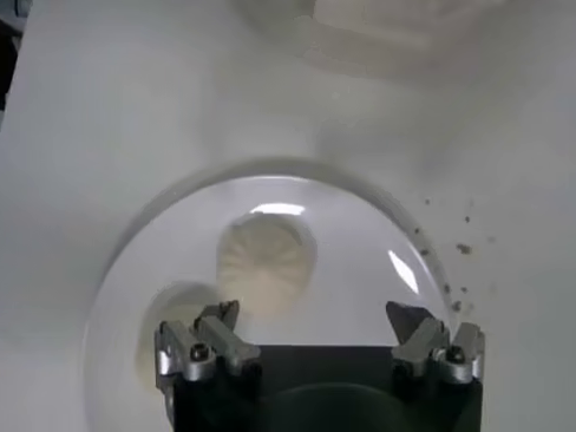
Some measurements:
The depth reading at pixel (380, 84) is 39cm.
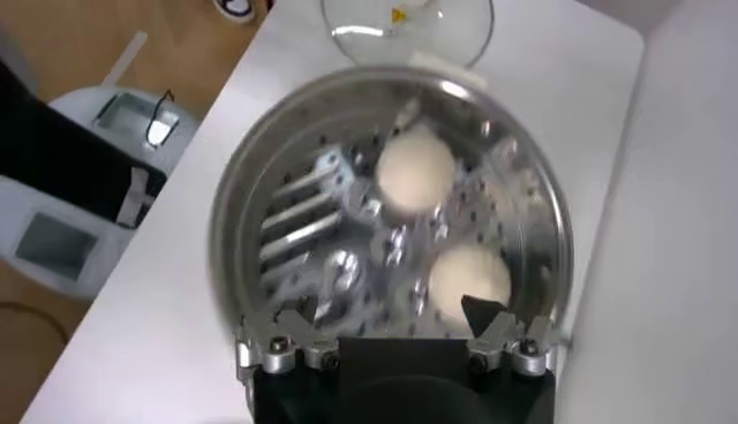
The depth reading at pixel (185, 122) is 110cm.
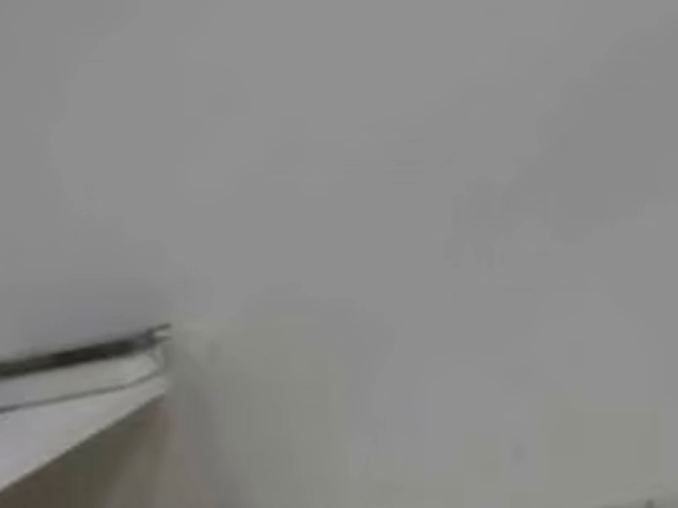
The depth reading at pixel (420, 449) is 72cm.
